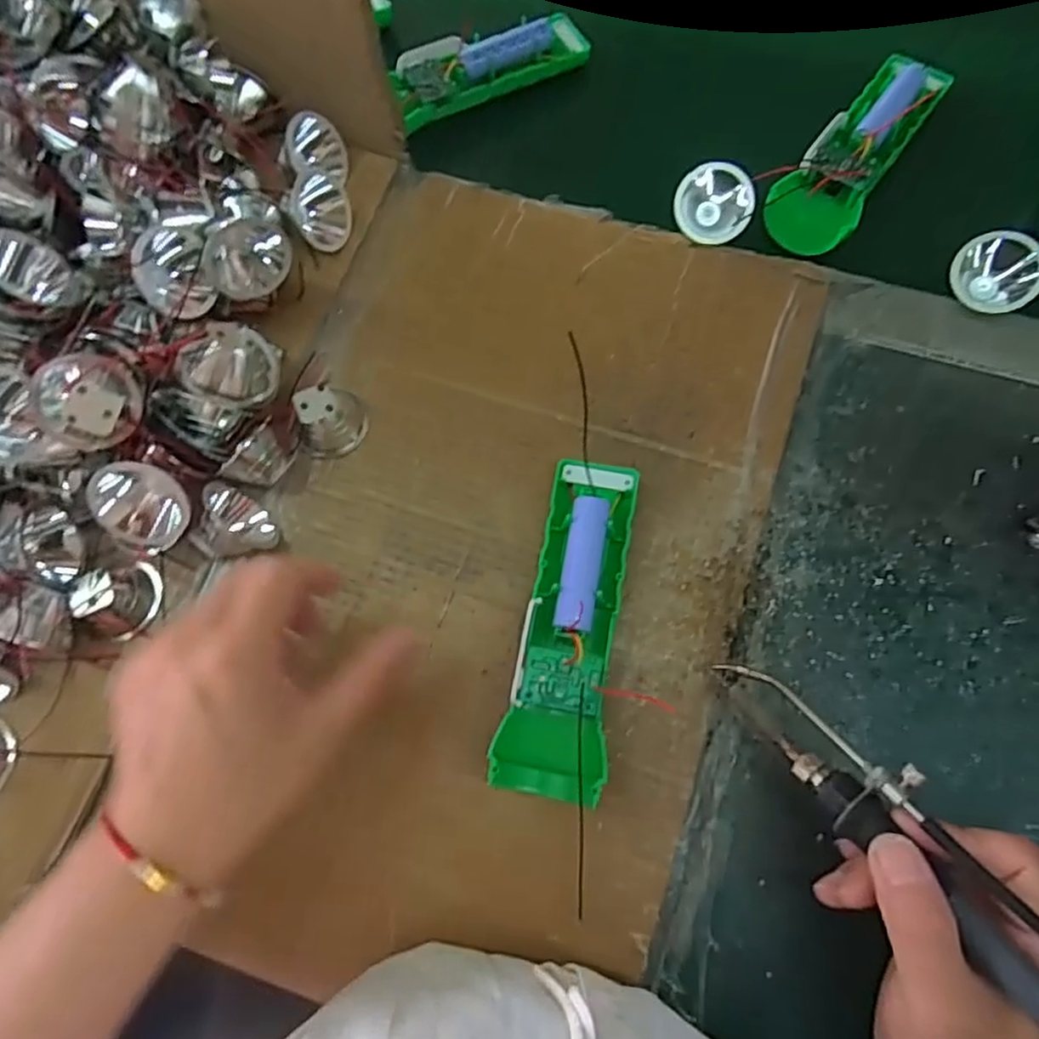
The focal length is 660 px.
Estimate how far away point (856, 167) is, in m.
0.38
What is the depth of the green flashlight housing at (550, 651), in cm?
31.8
